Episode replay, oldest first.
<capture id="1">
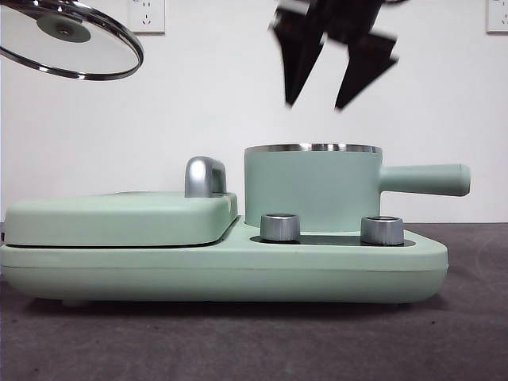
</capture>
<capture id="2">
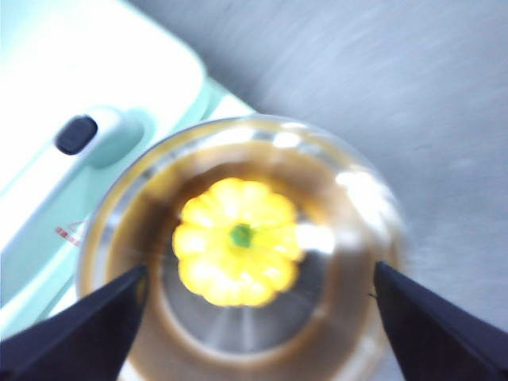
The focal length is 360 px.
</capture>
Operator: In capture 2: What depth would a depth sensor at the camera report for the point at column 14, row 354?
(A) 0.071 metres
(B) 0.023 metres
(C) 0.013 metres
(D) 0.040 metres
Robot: (A) 0.071 metres
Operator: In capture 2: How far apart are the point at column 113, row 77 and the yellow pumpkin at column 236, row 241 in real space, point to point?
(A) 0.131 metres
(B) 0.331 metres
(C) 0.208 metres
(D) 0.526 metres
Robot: (A) 0.131 metres
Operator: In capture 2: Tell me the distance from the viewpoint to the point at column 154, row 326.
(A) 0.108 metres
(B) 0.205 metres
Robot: (B) 0.205 metres
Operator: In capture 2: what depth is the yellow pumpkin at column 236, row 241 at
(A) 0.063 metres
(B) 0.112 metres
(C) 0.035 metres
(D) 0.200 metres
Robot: (D) 0.200 metres
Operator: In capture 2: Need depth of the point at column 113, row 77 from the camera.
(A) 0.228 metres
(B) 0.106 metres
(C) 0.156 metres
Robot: (A) 0.228 metres
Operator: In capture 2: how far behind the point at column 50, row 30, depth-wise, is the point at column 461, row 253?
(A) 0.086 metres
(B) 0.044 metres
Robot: (A) 0.086 metres
